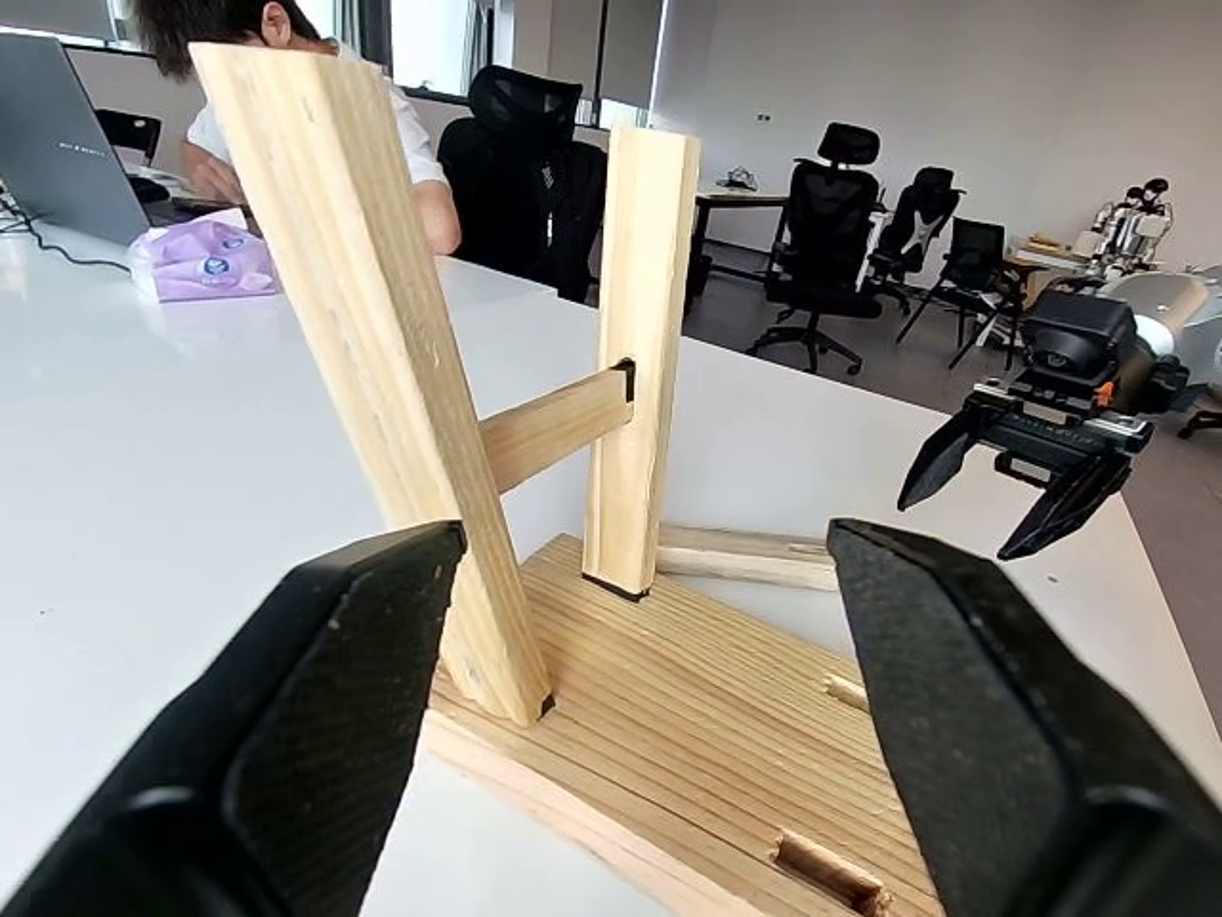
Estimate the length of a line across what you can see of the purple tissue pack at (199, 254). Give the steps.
Actual span ≈ 8.3 cm
Opposite edges: (193, 221), (209, 299)
Apparent span = sqrt((209 - 193)^2 + (299 - 221)^2) = 80 px
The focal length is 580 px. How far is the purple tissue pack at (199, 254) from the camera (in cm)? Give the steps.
Distance from the camera = focal length * actual span / apparent span = 580 * 8.3 / 80 = 60.2 cm
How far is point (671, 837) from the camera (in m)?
0.200
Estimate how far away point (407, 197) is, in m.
0.127
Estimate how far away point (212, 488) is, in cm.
36.3
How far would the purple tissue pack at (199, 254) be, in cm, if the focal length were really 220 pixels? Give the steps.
Distance from the camera = focal length * actual span / apparent span = 220 * 8.3 / 80 = 22.8 cm
